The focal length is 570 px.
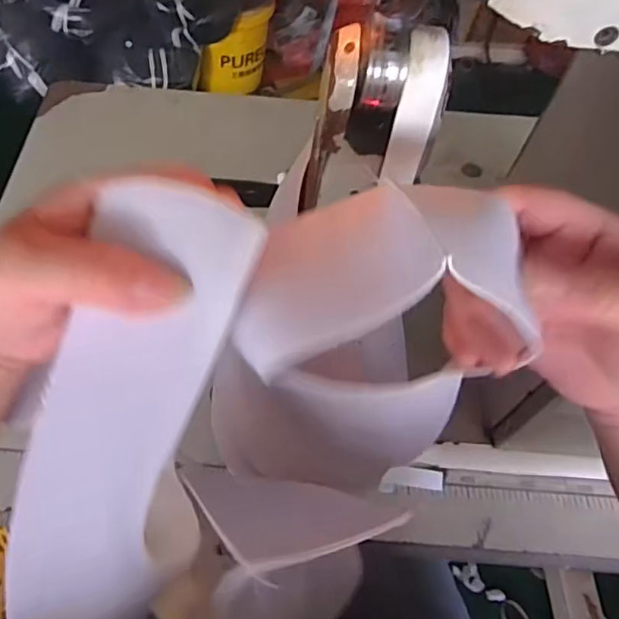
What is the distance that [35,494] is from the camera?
205 mm

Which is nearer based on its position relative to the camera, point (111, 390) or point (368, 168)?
point (111, 390)

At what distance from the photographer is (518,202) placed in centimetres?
23.7

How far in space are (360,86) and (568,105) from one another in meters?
0.22

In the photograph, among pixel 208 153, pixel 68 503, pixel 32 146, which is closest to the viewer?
pixel 68 503

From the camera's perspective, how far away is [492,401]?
475 mm

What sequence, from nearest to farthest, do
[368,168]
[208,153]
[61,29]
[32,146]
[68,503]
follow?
[68,503], [368,168], [32,146], [208,153], [61,29]

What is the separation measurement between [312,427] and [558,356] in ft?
0.39

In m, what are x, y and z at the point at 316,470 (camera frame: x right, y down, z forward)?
(0.003, 0.082, 0.297)

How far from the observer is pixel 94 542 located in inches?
8.13

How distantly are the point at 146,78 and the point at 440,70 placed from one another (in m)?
1.53

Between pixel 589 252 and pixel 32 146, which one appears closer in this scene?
pixel 589 252

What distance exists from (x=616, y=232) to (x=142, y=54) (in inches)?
62.55

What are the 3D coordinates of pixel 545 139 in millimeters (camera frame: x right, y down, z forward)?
(166, -121, 423)

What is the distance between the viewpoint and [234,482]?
28.4cm

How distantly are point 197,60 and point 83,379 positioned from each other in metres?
1.55

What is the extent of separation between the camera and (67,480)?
207mm

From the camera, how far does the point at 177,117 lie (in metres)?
0.73

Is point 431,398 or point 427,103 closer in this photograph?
point 427,103

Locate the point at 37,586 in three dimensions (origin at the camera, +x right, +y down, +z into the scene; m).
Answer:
(-0.098, 0.099, 0.200)

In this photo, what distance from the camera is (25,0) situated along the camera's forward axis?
1428mm

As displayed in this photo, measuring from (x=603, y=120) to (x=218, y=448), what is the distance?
0.968 feet

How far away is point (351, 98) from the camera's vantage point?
244 mm
